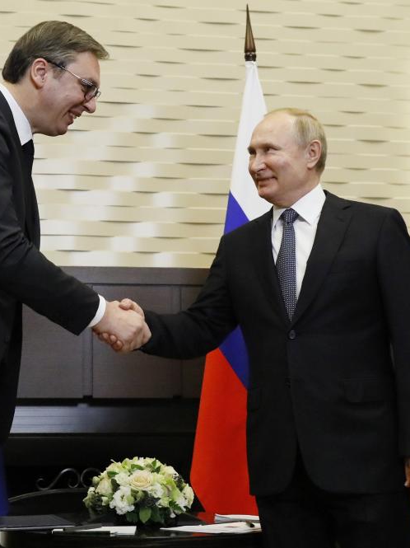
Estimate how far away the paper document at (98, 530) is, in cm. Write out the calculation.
Opposite edges: (51, 531), (136, 530)
True size across the line of sight ≈ 25.2 cm
Apparent size = √((136 − 51)² + (531 − 530)²) = 85 px
Focal length ≈ 830 px
Distance = focal length × true size ÷ apparent size = 830 × 25.2 ÷ 85 = 246.1 cm
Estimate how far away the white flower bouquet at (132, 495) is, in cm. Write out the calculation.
Opposite edges: (92, 478), (192, 504)
True size across the line of sight ≈ 32.7 cm
Apparent size = √((192 − 92)² + (504 − 478)²) = 103 px
Distance = focal length × true size ÷ apparent size = 830 × 32.7 ÷ 103 = 263.5 cm
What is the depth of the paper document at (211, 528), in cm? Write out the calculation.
Opposite edges: (163, 528), (260, 528)
True size across the line of sight ≈ 29.6 cm
Apparent size = 260 − 163 = 97 px
Distance = focal length × true size ÷ apparent size = 830 × 29.6 ÷ 97 = 253.3 cm
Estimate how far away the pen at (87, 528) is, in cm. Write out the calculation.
Opposite edges: (62, 531), (108, 531)
True size across the line of sight ≈ 13.8 cm
Apparent size = 108 − 62 = 46 px
Distance = focal length × true size ÷ apparent size = 830 × 13.8 ÷ 46 = 249.0 cm
